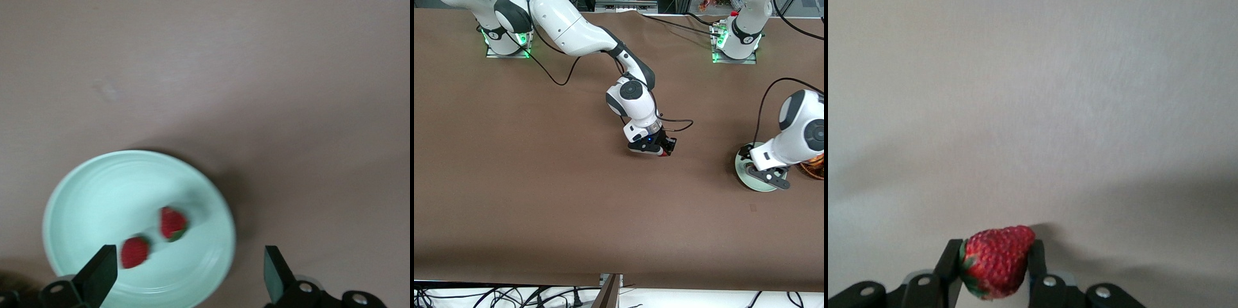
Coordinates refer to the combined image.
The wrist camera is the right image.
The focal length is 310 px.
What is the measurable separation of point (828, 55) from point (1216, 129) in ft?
0.92

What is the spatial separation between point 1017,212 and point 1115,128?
7.2 cm

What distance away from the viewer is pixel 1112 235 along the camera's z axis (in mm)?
156

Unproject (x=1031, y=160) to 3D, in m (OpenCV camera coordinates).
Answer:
(-0.001, 0.003, 0.172)

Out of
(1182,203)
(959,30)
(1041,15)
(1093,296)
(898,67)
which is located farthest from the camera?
(898,67)

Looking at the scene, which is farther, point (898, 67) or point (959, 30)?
point (898, 67)

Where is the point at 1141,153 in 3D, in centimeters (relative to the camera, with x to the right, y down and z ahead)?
(5.1, 0.0, 14.8)

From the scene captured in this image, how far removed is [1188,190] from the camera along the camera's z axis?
141 mm

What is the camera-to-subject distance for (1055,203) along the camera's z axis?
0.17 m

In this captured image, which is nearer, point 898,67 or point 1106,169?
point 1106,169

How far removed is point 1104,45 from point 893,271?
211 millimetres

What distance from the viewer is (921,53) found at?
0.20 m

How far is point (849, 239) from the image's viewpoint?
0.24 meters

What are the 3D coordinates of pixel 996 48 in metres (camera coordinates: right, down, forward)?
(-0.022, -0.062, 0.178)

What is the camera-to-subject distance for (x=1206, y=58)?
0.14 meters

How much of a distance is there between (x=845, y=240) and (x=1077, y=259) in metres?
0.20

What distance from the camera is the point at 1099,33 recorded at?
0.502 feet

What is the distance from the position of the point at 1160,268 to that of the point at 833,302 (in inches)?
5.33

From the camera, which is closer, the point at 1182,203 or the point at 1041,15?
the point at 1182,203

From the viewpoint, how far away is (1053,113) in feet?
0.54

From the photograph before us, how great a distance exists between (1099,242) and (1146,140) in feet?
0.19

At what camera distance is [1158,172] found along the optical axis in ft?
0.48

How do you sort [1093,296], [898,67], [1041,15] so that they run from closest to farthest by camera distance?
1. [1093,296]
2. [1041,15]
3. [898,67]
